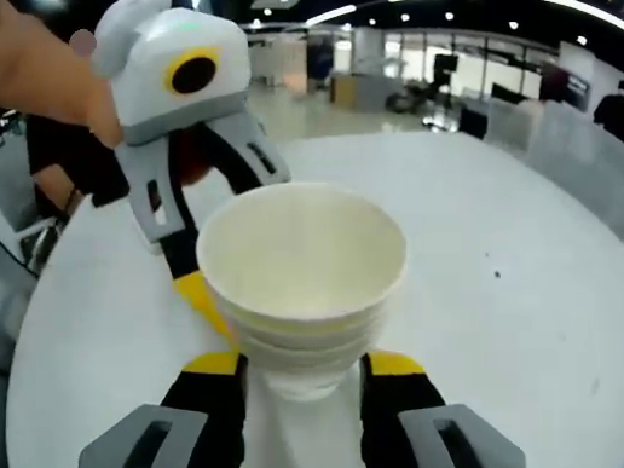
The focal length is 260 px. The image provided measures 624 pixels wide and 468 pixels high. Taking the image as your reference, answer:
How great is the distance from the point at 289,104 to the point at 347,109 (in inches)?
48.57

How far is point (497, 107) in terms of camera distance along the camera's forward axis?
131.5cm

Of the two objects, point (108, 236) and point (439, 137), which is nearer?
point (108, 236)

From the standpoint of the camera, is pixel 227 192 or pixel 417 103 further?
pixel 417 103

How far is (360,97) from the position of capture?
442.9 centimetres

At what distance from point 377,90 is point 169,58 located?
5358 mm

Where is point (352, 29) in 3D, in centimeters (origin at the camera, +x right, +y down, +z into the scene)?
(91.5, -435.3, 412.5)

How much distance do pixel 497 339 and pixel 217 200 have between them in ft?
1.295

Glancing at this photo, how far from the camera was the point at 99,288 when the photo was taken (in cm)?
21.5

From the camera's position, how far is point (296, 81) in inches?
197.17

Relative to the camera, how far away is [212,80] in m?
0.106

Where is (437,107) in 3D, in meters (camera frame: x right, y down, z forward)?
(2.549, -2.565, 4.280)

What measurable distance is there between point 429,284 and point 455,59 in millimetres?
4558

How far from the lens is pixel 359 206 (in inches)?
4.45

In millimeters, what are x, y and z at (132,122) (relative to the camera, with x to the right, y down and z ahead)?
(-90, -57, 97)

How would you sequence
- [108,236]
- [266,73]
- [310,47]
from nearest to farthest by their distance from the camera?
[108,236], [310,47], [266,73]

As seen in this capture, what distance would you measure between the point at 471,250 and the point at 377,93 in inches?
204.61

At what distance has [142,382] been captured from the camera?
0.472 ft

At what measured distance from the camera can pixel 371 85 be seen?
4.349 metres

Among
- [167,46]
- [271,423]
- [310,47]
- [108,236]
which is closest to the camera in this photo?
[167,46]

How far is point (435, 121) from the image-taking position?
4.176 meters

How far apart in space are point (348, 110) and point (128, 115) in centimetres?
526.8

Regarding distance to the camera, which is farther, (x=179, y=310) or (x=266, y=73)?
(x=266, y=73)
